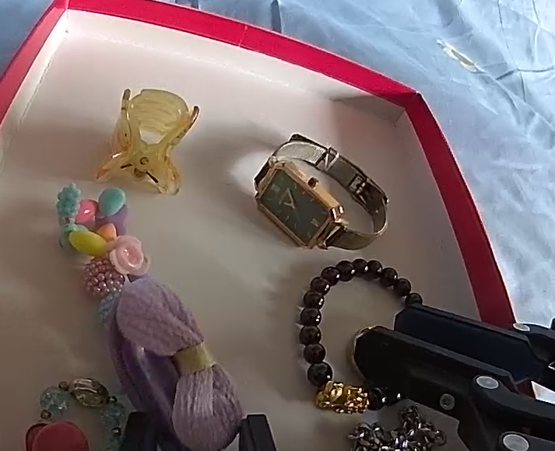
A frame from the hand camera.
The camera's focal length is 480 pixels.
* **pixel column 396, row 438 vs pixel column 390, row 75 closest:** Pixel column 396, row 438.
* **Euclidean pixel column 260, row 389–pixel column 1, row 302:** 8.6cm.
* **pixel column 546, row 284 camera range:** 25.7cm.
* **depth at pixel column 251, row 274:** 17.4cm.
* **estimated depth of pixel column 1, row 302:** 12.7cm.
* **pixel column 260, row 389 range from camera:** 14.6cm.
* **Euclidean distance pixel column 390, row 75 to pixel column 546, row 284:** 17.1cm.
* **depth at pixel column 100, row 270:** 13.8cm.
